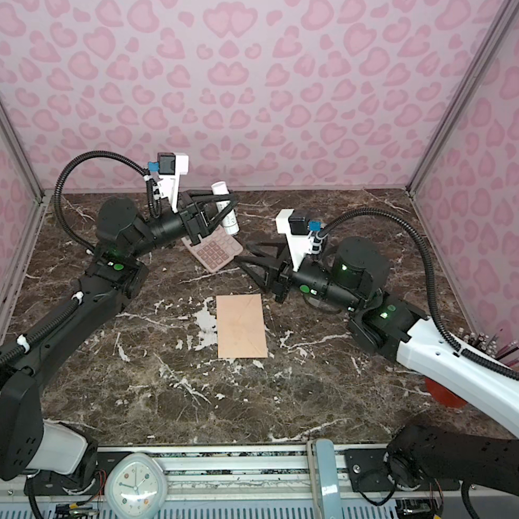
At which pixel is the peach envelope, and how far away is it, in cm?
(242, 333), 92.9 cm
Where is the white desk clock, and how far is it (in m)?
(136, 488), 0.705 m
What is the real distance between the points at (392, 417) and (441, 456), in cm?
23.4
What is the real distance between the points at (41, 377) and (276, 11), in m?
0.849
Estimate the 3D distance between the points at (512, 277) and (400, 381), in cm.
35.4
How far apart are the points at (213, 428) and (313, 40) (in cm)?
88.7
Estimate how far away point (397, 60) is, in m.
0.957
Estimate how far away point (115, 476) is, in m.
0.714
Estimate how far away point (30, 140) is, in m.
1.127
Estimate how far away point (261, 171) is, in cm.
122.0
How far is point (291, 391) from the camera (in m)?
0.849
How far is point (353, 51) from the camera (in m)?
0.946
